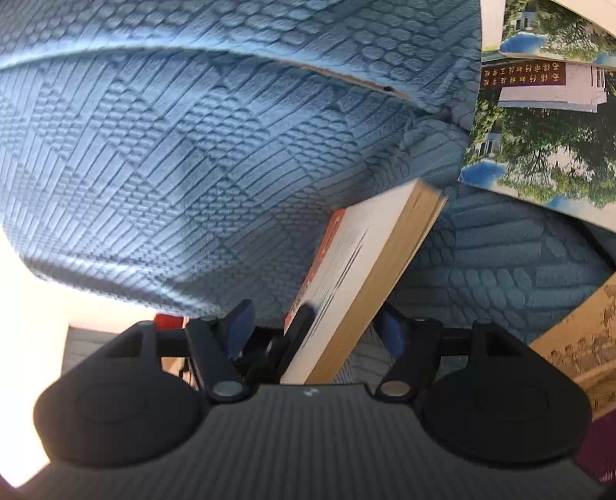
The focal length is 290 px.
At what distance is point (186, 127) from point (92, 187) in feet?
0.375

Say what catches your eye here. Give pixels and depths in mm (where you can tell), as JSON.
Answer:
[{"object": "sofa", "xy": [193, 154], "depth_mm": 190}, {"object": "building", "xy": [545, 95]}]

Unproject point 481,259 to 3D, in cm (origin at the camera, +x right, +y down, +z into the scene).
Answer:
(9.6, 1.1, 14.3)

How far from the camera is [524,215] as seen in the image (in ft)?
0.380

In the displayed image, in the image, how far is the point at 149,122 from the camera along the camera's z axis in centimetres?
16.4

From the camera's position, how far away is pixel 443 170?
168 mm

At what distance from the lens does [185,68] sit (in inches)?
5.43

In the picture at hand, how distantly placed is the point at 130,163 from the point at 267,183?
0.114 m

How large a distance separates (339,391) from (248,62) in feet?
0.547

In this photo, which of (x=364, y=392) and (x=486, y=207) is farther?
(x=486, y=207)

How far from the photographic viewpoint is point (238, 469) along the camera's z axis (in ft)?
0.117

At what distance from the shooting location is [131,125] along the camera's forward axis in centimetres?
16.3

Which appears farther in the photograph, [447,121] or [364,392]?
[447,121]

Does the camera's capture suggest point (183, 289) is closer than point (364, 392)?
No

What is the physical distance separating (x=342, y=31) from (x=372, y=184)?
0.130 m

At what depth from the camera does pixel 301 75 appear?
150 mm

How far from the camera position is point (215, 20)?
107mm

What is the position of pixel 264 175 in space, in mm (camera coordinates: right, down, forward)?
(-37, -50, 213)
